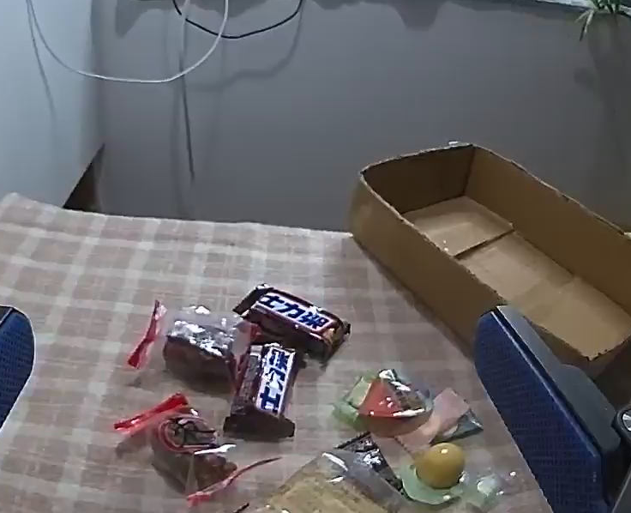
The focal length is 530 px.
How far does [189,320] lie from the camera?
336mm

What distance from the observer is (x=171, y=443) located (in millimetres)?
257

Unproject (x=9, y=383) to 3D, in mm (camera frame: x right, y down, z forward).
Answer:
(-59, 28, 90)

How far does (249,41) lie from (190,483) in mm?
654

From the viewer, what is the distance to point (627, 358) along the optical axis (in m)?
0.378

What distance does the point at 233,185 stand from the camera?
0.877 m

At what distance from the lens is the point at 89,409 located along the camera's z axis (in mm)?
293

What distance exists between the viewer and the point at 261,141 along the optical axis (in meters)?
0.833

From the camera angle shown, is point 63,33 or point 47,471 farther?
point 63,33

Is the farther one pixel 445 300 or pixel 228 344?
pixel 445 300

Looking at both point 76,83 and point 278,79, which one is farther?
point 278,79

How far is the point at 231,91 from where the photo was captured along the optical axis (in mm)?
778

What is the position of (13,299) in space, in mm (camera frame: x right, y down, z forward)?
(-223, 41, 349)

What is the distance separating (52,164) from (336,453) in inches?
20.82

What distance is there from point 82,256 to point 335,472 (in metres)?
0.271

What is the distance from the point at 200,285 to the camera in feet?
1.309

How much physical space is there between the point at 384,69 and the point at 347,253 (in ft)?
1.410

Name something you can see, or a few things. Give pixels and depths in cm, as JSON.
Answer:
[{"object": "green wrapper", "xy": [441, 462], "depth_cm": 28.2}, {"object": "checked tablecloth", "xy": [59, 273], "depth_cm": 38.2}, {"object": "empty cardboard box", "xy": [513, 250], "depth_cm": 47.6}]
